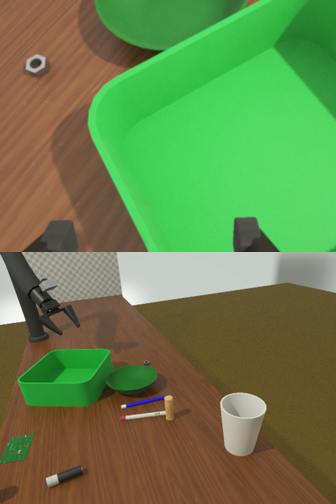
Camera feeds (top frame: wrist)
(1) my fingertips and the nut, less than 70 cm apart? True or false?
Solution: True
